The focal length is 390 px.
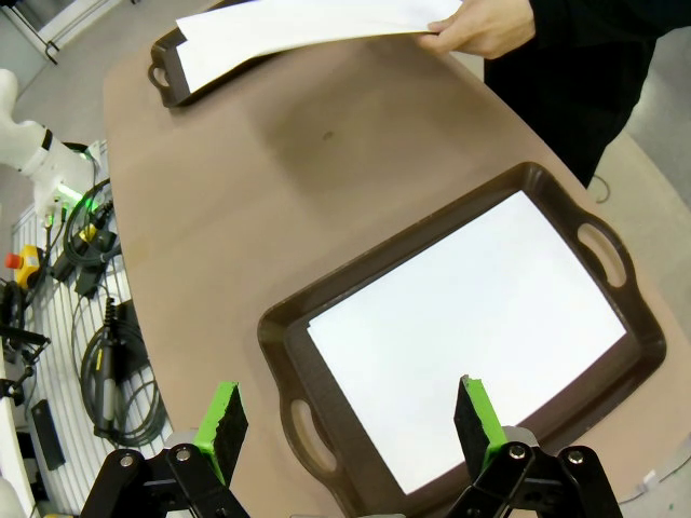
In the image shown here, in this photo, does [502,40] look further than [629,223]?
No

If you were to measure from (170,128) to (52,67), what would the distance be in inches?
160.03

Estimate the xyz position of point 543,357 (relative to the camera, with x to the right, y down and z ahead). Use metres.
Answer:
(0.206, 0.092, 0.369)

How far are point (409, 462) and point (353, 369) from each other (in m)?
0.12

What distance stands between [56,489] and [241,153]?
807mm

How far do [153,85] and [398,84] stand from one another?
0.50m

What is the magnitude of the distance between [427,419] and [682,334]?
1.086ft

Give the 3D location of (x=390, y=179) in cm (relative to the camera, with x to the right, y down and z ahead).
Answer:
(5.4, -11.4, 48.1)

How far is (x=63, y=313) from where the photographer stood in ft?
2.33

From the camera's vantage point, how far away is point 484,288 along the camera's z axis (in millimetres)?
407

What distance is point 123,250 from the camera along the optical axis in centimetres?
53.8

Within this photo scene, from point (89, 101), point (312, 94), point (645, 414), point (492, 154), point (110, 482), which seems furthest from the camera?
point (89, 101)

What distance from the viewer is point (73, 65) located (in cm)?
267.3

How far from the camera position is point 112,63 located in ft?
8.00

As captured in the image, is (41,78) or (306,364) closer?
(306,364)

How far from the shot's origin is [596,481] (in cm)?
7.2

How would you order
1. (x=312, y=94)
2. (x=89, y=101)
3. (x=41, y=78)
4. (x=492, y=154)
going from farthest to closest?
(x=41, y=78) > (x=89, y=101) > (x=312, y=94) > (x=492, y=154)

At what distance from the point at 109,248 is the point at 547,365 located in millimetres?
811

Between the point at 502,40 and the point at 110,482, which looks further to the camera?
the point at 502,40

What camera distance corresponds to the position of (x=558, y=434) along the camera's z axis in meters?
0.34

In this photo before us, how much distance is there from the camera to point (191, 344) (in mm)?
462

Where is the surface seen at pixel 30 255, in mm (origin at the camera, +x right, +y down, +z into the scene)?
(-764, -36, 719)

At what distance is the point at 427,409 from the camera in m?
0.38
